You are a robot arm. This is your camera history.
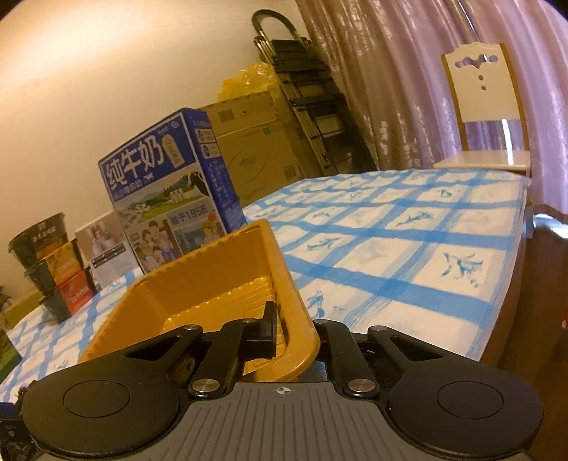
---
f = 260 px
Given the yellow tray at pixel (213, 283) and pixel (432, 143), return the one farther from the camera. Pixel (432, 143).
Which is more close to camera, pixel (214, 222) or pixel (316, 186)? Pixel (214, 222).
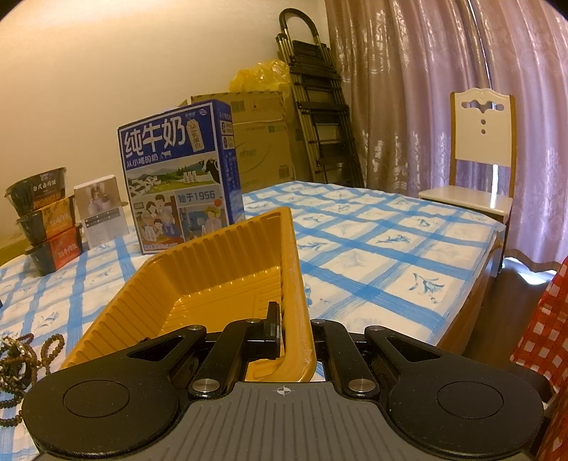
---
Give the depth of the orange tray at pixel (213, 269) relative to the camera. 12.6 in.
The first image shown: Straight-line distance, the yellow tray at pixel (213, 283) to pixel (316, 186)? 24.0 in.
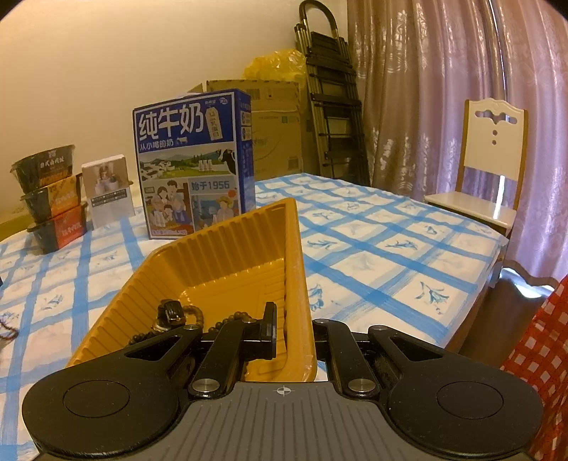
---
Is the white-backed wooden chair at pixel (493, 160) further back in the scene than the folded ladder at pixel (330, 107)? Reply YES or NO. NO.
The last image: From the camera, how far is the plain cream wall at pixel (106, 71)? 33.4 in.
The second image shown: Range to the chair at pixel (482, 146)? 38.1 in.
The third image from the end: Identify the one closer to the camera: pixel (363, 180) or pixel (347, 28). Pixel (363, 180).
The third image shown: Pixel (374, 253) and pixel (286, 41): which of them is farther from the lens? Pixel (286, 41).
